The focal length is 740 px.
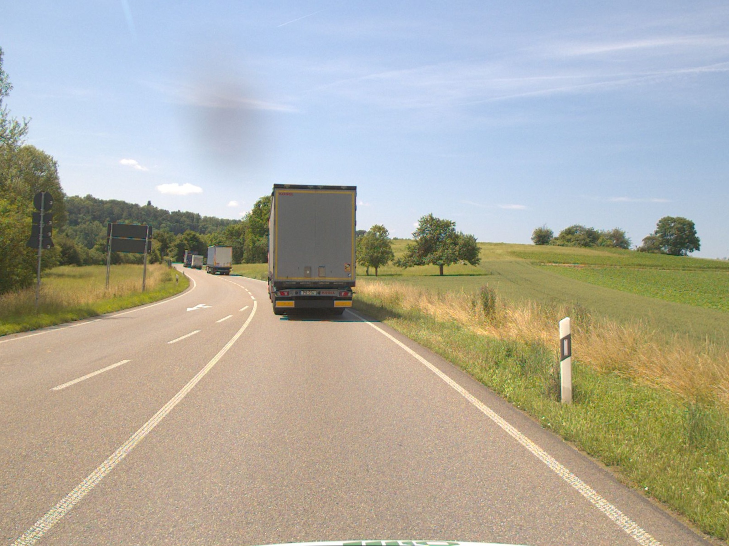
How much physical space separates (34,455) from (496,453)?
3.84 metres

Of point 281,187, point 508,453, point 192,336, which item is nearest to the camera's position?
point 508,453

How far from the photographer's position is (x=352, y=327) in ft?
64.3

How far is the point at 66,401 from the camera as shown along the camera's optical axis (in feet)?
27.9

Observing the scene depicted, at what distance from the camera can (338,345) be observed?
15156 millimetres

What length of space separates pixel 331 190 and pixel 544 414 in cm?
1494

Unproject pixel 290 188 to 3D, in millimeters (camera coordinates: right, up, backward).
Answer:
(-2202, 2390, -21839)

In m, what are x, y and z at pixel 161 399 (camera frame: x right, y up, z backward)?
(-2.39, -1.42, -8.68)

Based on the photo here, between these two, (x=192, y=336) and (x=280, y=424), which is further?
(x=192, y=336)

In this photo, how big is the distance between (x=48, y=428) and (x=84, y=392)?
86.3 inches

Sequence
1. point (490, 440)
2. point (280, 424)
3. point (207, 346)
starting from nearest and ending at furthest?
point (490, 440)
point (280, 424)
point (207, 346)

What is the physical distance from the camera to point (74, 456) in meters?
6.09

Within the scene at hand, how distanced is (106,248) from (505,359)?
112 ft

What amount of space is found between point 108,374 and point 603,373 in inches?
278

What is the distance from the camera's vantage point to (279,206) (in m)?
21.6

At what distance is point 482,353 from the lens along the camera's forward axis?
43.0 feet

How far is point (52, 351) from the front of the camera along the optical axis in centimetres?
1362

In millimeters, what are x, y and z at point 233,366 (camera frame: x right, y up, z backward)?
(-2089, -1428, -11734)

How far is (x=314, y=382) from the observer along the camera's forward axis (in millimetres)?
10186

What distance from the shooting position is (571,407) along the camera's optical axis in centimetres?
757

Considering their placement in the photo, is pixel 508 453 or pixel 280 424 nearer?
pixel 508 453

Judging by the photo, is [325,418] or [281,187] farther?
[281,187]

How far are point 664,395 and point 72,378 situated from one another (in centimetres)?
771
